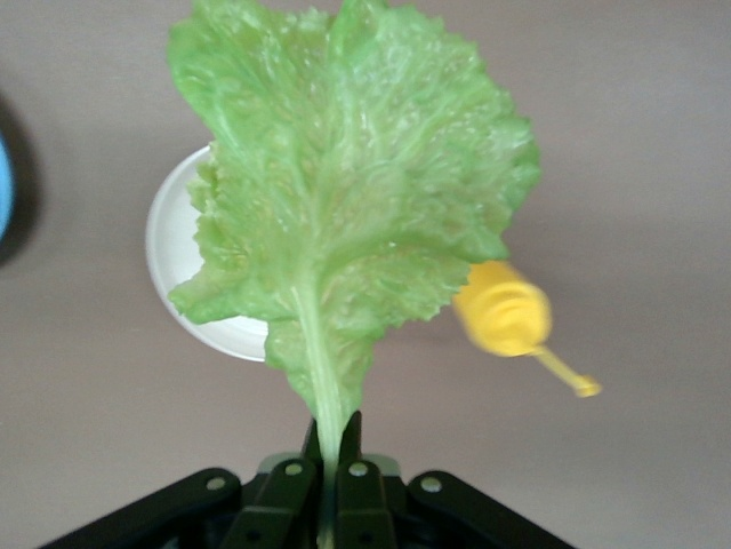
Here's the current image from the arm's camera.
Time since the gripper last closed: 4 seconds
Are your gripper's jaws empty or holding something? Holding something
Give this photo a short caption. Lettuce leaf in a robot gripper
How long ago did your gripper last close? It last closed 4 seconds ago.
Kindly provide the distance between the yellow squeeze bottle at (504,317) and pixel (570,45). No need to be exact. I'd say 0.24 m.
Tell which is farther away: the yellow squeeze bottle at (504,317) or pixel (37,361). Pixel (37,361) is further away.
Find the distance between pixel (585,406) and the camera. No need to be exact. It's 0.46 m away.
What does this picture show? A black gripper holds a green lettuce leaf by its stem above a grey surface, with a white round dish and a yellow bottle-like object partly hidden behind it.
